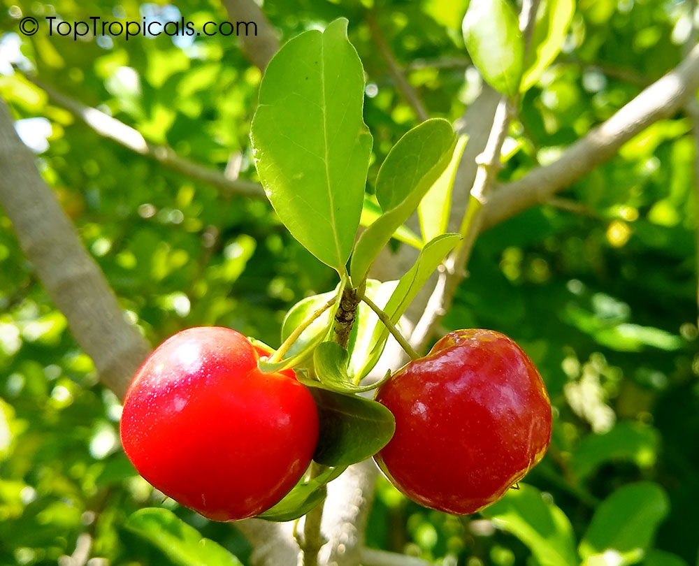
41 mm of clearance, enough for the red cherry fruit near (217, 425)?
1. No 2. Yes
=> 2. Yes
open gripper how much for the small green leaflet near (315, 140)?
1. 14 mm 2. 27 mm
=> 1. 14 mm
